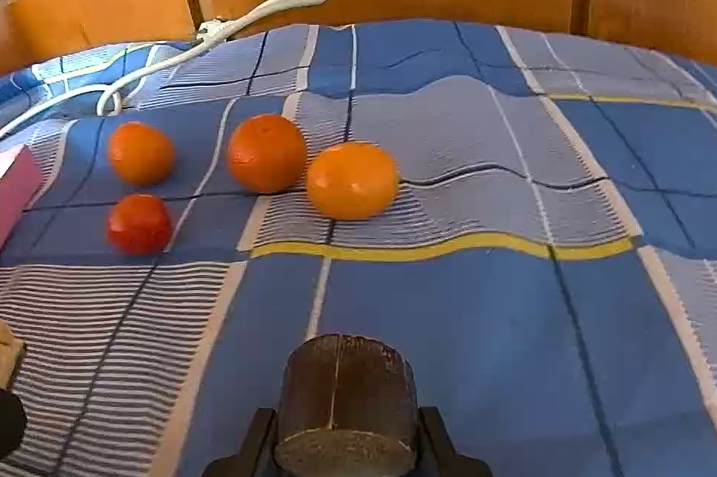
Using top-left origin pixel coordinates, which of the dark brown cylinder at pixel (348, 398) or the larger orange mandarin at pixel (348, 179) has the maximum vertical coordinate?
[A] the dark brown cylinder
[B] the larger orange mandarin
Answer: [A] the dark brown cylinder
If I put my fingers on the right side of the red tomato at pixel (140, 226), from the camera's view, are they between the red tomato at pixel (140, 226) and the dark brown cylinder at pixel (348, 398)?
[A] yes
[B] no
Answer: [A] yes
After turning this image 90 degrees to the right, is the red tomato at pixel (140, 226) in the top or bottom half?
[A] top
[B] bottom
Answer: [A] top
